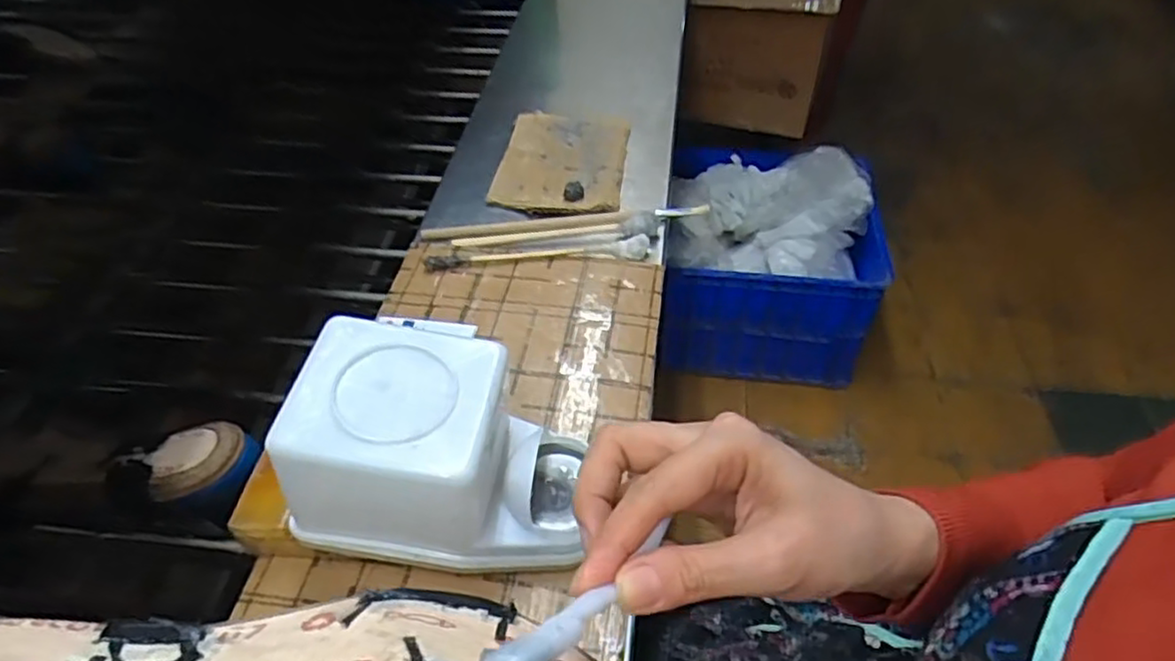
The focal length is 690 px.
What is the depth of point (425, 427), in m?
0.361
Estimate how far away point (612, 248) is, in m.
0.615
